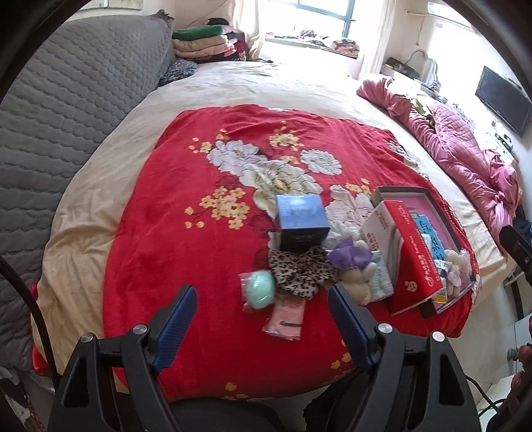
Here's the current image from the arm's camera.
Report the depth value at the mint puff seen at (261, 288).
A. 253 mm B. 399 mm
A.
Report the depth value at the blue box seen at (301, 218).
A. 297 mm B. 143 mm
A.
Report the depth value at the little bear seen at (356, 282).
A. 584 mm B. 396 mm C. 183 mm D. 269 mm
D.
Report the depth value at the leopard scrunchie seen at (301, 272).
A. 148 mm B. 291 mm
B.
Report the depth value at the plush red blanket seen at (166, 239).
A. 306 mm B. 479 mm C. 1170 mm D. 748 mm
A.
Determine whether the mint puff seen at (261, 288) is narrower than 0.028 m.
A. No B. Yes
A.
